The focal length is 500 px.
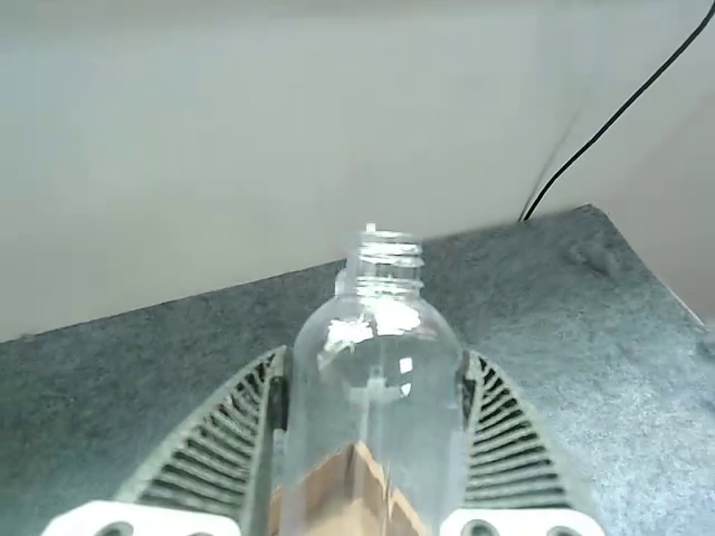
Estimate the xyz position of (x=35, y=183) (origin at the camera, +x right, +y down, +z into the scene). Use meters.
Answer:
(-0.187, -0.048, 0.282)

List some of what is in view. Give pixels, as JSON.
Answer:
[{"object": "held bottle", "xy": [380, 314]}]

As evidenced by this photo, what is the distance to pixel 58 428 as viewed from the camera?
0.322 m

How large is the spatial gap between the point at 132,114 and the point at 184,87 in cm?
3.2

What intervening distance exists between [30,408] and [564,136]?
1.444 feet

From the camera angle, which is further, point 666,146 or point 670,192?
point 670,192

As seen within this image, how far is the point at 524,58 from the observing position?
13.43 inches

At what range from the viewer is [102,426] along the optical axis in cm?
32.5

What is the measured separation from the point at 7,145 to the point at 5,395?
17.4cm

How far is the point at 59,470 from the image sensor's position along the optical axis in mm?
306

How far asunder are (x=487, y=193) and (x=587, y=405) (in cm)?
18.8

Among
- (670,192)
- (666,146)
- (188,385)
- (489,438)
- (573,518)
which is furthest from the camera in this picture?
(670,192)

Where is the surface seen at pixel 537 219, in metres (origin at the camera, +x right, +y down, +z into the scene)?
(0.158, -0.047, 0.476)

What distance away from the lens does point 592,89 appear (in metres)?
0.386

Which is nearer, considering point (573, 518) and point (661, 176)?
point (573, 518)

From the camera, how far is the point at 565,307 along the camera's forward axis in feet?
1.338

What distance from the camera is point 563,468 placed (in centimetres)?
8.8

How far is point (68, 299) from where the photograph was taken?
1.160 ft
